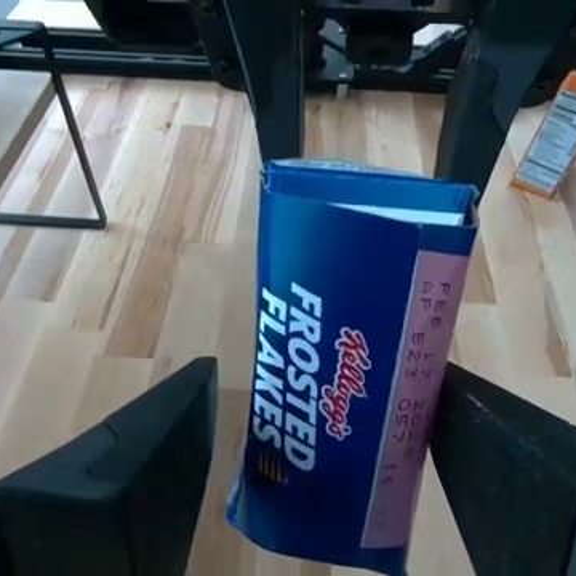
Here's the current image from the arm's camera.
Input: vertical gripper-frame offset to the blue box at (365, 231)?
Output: 3.6 centimeters up
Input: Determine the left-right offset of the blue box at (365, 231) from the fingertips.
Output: 0.4 centimeters right
